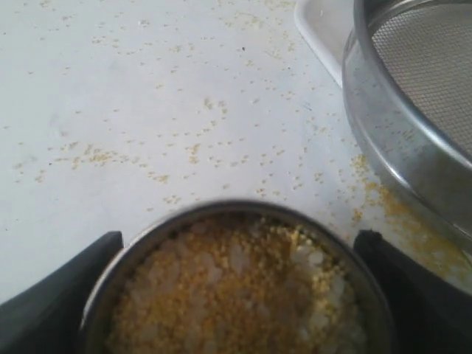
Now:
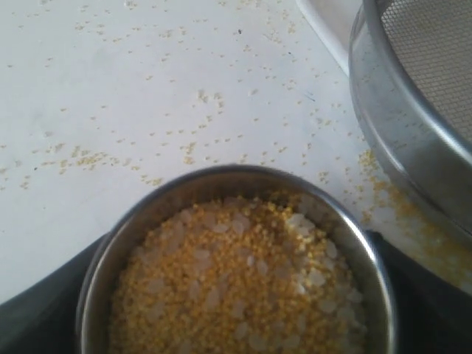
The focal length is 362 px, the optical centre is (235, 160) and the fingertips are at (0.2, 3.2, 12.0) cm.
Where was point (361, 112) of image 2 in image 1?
[354, 120]
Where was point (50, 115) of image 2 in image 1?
[65, 116]
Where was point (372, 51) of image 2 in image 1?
[363, 66]
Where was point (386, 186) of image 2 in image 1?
[376, 186]
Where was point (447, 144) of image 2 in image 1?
[437, 146]
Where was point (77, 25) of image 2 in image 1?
[94, 39]
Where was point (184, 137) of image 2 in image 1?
[189, 139]
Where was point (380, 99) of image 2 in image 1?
[371, 108]
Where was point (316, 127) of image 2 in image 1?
[312, 133]
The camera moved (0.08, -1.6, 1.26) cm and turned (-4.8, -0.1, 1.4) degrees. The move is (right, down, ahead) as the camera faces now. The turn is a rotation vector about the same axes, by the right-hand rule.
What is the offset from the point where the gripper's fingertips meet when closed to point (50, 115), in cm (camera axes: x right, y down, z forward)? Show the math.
In image 1: (65, 116)
Lens distortion: small
Corrected for the turn = (65, 116) rotated by (4.8, 0.1, -1.4) degrees = (62, 89)
Disparity in y = 89 - 115 = -26 px
Pixels from centre = 89 - 160 = -71 px
Depth = (focal length × move down - pixels from centre × move ahead) / disparity = (362 × (-1.6) - (-71) × 1.26) / (-26) = (-579.2 - (-89.46)) / (-26) = -489.74 / (-26) = 18.8 cm
Right of the camera = (x - centre x) × depth / focal length = (50 - 235) × 18.8 / 362 = -9.6 cm
Down from the camera = (y - centre y) × depth / focal length = (115 - 160) × 18.8 / 362 = -2.3 cm
From the fingertips = (right, down, depth) - fingertips = (-9.6, -2.3, 18.8) - (0.2, 3.2, 12.0) = (-9.8, -5.5, 6.8) cm
Between the fingers? no
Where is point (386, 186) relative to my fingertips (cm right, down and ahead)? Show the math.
In image 1: (376, 186)
Lens distortion: small
Corrected for the turn = (376, 186) rotated by (4.8, 0.1, -1.4) degrees = (377, 152)
Disparity in y = 152 - 186 = -34 px
Pixels from centre = 152 - 160 = -8 px
Depth = (focal length × move down - pixels from centre × move ahead) / disparity = (362 × (-1.6) - (-8) × 1.26) / (-34) = (-579.2 - (-10.08)) / (-34) = -569.12 / (-34) = 16.7 cm
Right of the camera = (x - centre x) × depth / focal length = (386 - 235) × 16.7 / 362 = 7.0 cm
Down from the camera = (y - centre y) × depth / focal length = (186 - 160) × 16.7 / 362 = 1.2 cm
From the fingertips = (right, down, depth) - fingertips = (7.0, 1.2, 16.7) - (0.2, 3.2, 12.0) = (6.8, -2.0, 4.7) cm
Between the fingers? no
